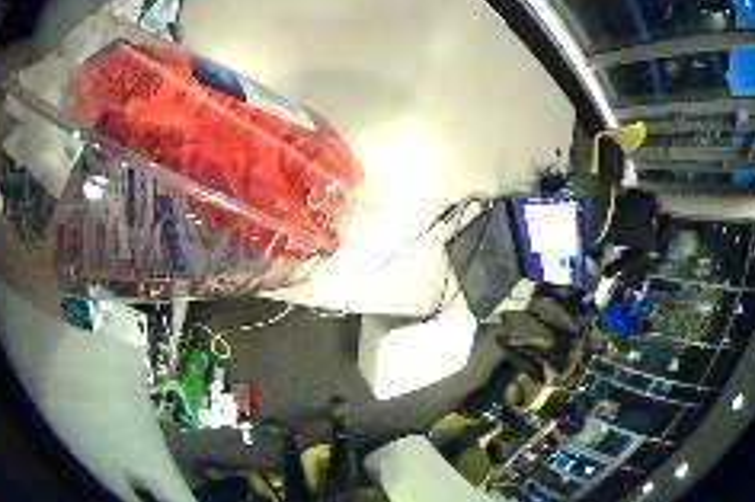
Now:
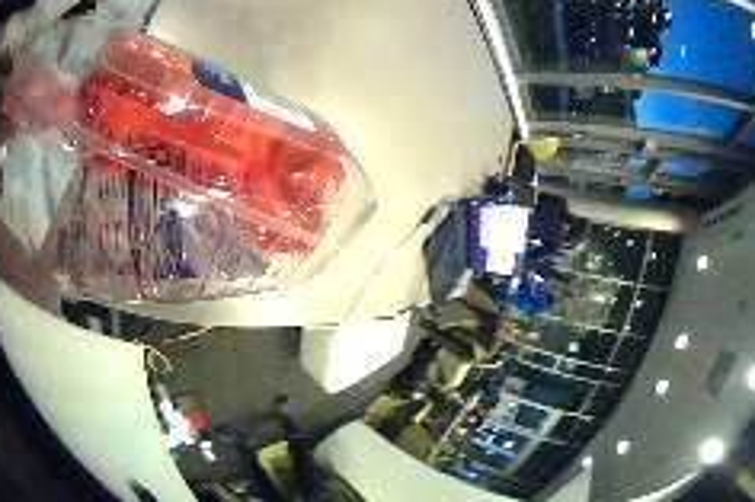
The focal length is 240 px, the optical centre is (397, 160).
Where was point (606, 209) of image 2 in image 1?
[709, 202]
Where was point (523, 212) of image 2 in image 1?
[569, 210]
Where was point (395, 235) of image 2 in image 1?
[403, 233]
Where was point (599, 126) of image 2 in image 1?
[691, 102]
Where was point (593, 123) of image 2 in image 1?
[684, 100]
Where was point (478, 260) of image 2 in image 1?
[532, 266]
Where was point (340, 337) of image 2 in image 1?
[390, 339]
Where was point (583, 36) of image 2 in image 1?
[650, 4]
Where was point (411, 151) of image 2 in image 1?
[411, 146]
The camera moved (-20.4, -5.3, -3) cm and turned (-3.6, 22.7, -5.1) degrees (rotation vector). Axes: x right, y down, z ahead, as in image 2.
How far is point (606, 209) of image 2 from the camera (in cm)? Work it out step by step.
Match in image 1: (709, 202)
Lens distortion: too large to triangulate
Depth ≈ 399.9 cm
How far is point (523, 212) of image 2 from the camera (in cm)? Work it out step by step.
Match in image 1: (569, 210)
Lens distortion: too large to triangulate
Depth ≈ 70.1 cm
